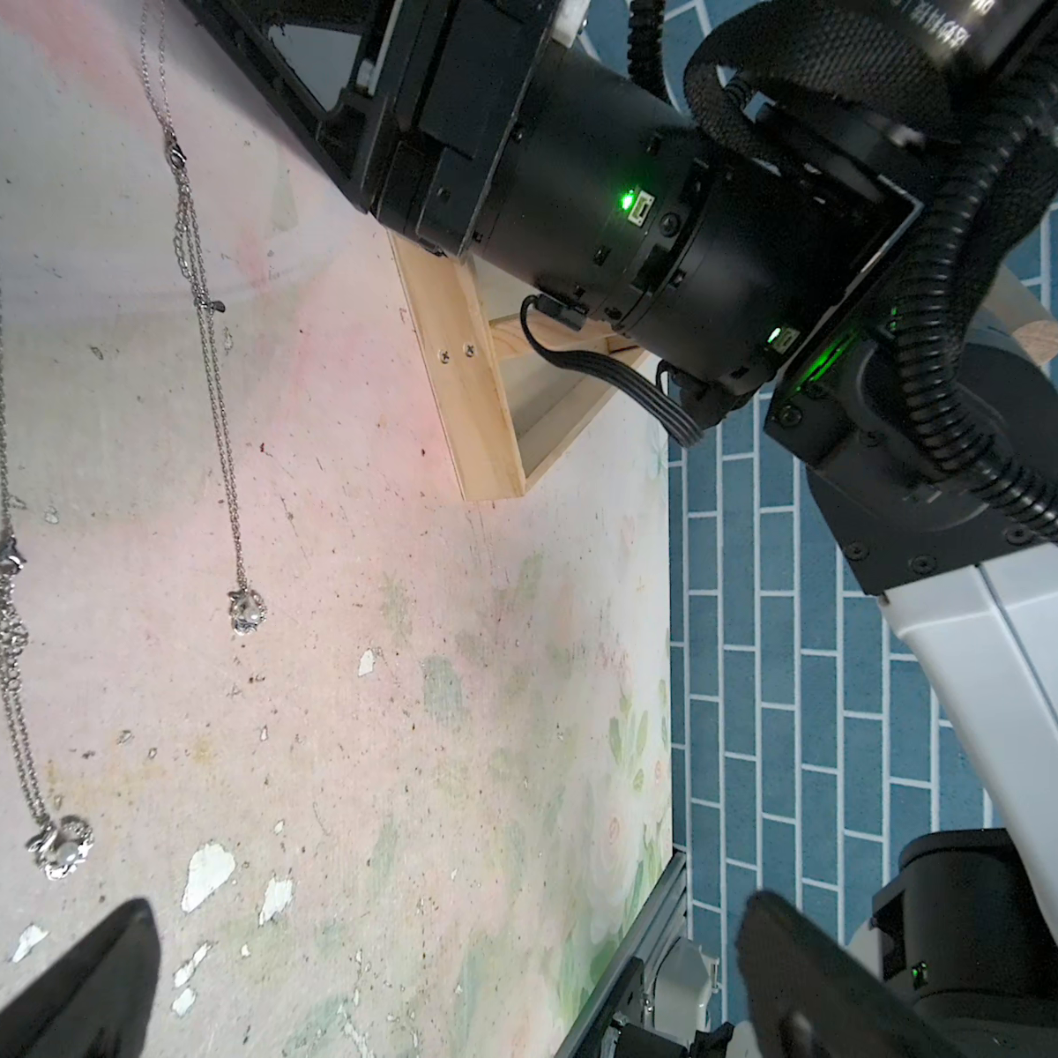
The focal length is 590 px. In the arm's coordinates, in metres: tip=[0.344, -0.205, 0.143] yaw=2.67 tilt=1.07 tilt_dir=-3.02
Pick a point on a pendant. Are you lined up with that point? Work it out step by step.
Pendant: at (59, 846)
Where the gripper would land if it went straight down: (62, 772)
Gap right in the picture ≈ 0.000 m
Gap up in the picture ≈ -0.019 m
Picture right, in the arm's axes = (cos(yaw), sin(yaw)) = (cos(2.67), sin(2.67)) = (-0.891, 0.454)
Picture up, in the arm's axes = (-sin(yaw), cos(yaw)) = (-0.454, -0.891)
Move = gap right · picture right + gap up · picture up = 0.000 · (-0.891, 0.454) + (-0.019) · (-0.454, -0.891) = (0.009, 0.017) m
Goal = tip + move = (0.344, -0.205) + (0.009, 0.017) = (0.353, -0.188) m
Length of the move = √(0.009² + 0.017²) = 0.019 m
Lined up (within 0.02 m)? 0.019 < 0.02, so yes
